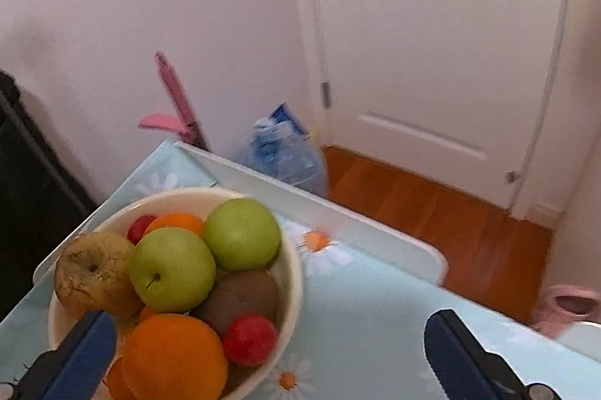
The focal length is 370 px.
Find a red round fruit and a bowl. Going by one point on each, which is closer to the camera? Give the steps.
Red round fruit: pixel (251, 338), depth ≈ 19.4 cm
Bowl: pixel (197, 201), depth ≈ 31.4 cm
Depths: 19.4 < 31.4
Closer to the camera: red round fruit
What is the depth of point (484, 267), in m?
1.03
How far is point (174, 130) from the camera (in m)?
0.53
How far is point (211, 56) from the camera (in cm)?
92.5
